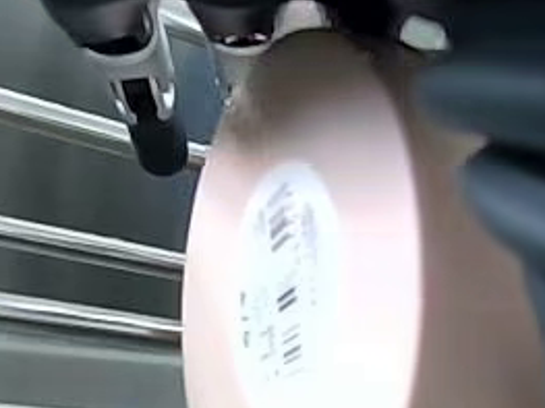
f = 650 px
In this photo, of point (x=479, y=85) and point (x=388, y=152), the one closer to the camera is point (x=479, y=85).
Measured in 3D, the distance from point (x=533, y=154) to point (x=415, y=404) is 3.9 centimetres.
In this image, the depth of point (x=483, y=330) is roughly 8.5 centimetres.
